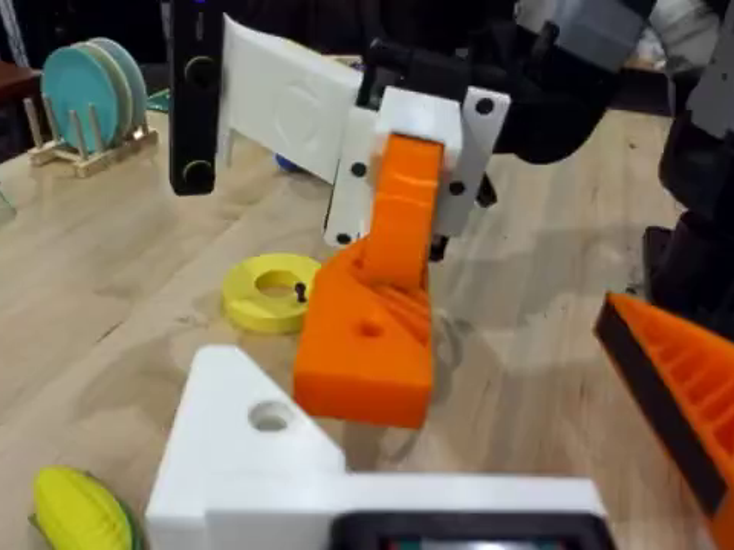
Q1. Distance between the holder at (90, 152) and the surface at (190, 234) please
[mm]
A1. 226mm

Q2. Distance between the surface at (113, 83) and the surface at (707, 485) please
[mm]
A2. 655mm

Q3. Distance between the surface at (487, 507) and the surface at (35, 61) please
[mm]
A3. 2974mm

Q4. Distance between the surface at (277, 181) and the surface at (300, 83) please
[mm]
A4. 366mm

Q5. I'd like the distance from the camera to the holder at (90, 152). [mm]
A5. 655mm

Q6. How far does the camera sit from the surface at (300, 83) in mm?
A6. 279mm

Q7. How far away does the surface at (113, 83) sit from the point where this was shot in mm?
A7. 615mm

